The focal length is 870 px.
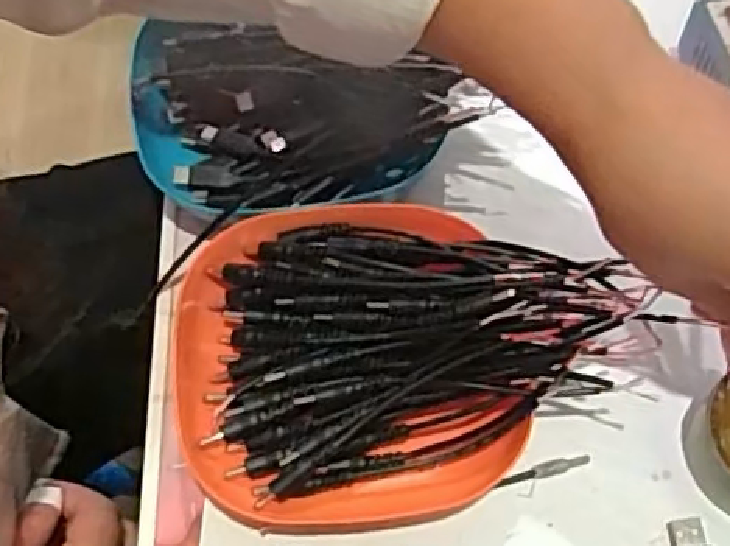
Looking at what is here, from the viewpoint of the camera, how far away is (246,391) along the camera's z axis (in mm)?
359

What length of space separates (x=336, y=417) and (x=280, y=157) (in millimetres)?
133

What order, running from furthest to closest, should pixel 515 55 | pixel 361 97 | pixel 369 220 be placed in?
1. pixel 361 97
2. pixel 369 220
3. pixel 515 55

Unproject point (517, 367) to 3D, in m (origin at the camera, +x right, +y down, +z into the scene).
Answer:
(0.060, 0.037, 0.335)

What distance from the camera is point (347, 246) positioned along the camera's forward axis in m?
0.375

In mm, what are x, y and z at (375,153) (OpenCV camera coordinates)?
(6, -53, 410)

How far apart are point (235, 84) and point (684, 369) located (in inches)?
9.66

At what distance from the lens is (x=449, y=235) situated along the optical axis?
37.8 centimetres

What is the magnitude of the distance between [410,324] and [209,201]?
4.66 inches

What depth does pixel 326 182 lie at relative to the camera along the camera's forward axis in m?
0.407

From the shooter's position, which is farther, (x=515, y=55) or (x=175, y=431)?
(x=175, y=431)

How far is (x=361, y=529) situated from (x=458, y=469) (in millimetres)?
46

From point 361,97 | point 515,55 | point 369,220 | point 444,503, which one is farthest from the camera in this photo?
point 361,97

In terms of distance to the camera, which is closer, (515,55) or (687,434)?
(515,55)

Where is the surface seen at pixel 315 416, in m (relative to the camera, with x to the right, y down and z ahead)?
(-0.020, 0.058, 0.351)

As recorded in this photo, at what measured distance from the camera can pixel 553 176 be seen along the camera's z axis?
0.429 metres

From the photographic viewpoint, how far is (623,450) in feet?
1.175

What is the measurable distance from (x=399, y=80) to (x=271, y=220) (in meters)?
0.092

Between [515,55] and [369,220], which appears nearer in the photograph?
[515,55]

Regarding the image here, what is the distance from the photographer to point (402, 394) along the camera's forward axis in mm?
343

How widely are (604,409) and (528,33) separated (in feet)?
0.549

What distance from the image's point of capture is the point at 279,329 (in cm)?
36.7

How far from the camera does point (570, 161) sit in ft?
0.963
